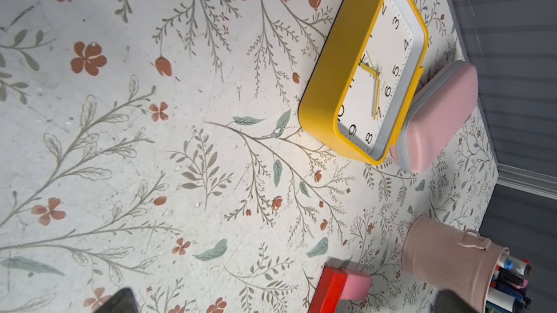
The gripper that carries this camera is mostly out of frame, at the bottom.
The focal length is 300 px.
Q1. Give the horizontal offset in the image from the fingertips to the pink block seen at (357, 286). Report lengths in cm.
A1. 8.3 right

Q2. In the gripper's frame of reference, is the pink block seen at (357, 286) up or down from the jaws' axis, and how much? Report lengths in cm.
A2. 22.2 down

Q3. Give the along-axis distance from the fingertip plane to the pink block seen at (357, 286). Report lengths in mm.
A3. 179

